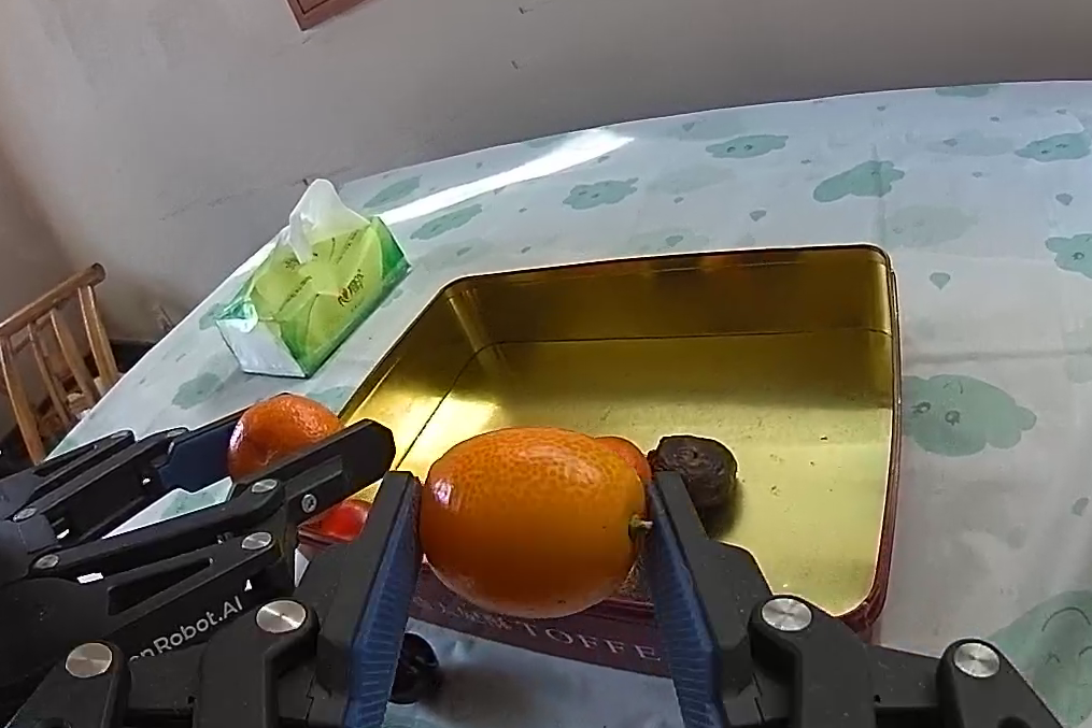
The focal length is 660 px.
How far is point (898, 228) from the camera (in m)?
0.340
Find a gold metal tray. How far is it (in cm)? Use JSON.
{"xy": [769, 353], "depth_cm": 30.0}
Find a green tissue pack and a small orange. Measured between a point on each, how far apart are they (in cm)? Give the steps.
Green tissue pack: pixel (332, 266), depth ≈ 47.7 cm
Small orange: pixel (524, 513), depth ≈ 10.4 cm
Offset across the image ≈ 16.3 cm
Depth offset = 47.7 - 10.4 = 37.3 cm
Straight-line distance = sqrt(offset across the image^2 + depth offset^2) = sqrt(16.3^2 + 37.3^2) = 40.7 cm
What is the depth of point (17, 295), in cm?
216.4
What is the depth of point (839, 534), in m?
0.210
